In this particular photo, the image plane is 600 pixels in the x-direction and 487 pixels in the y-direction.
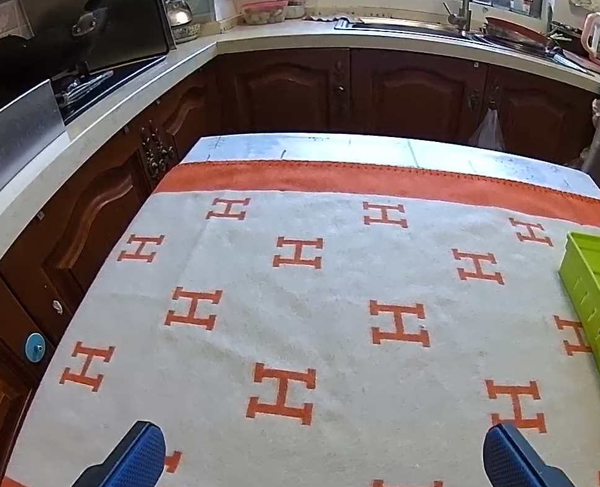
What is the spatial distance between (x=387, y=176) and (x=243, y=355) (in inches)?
11.79

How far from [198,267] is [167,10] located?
0.995 m

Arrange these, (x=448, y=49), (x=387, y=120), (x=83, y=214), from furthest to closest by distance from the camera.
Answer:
(x=387, y=120), (x=448, y=49), (x=83, y=214)

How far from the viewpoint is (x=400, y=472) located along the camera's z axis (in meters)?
0.200

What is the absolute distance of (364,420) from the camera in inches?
9.11

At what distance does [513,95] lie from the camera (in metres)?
0.884

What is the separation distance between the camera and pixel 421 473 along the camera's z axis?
19.8 centimetres

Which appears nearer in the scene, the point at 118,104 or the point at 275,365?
the point at 275,365

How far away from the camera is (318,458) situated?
0.213m

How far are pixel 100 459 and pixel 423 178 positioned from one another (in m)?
0.461

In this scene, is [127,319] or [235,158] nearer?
[127,319]

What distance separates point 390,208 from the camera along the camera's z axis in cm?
41.7

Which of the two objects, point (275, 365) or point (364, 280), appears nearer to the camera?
point (275, 365)

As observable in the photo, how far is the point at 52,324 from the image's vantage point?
41.8 cm

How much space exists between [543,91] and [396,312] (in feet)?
3.140

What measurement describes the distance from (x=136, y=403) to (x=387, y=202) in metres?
0.329

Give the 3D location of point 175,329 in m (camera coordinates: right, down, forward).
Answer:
(-0.105, 0.070, 0.302)

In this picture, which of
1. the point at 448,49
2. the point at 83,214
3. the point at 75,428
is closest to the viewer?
the point at 75,428

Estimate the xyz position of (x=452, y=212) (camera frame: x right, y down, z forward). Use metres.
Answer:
(0.172, -0.041, 0.410)

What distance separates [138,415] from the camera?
9.52 inches

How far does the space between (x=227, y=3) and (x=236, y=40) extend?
0.314m

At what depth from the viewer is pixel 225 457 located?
0.216 meters

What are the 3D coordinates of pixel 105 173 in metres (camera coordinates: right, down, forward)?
(-0.303, -0.123, 0.538)
